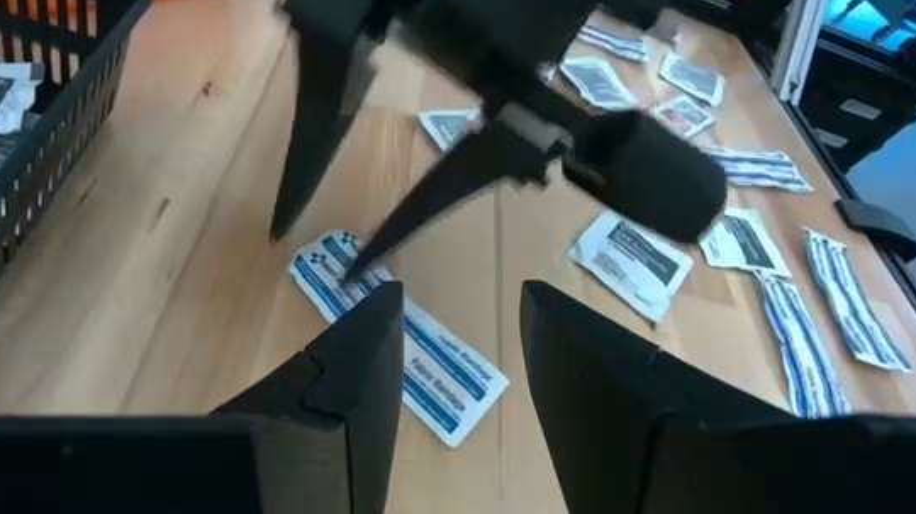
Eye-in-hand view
Measure the gap from the fingertips to the white packet at (640, 267). Use mm. Roughly is fine.
191 millimetres
Is the narrow bandage packet at (871, 343) positioned to the left or right of the gripper in this frame?
right
sideways move needed to align with the black basket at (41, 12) in mm? Roughly is fine.
left: 152 millimetres
Give the along-axis distance from the fingertip plane to the black basket. Use mm. Roughly is fine.
121 millimetres
Give me the range from the camera to the narrow bandage packet at (871, 343). Use mm. Roughly is fine.
290 millimetres
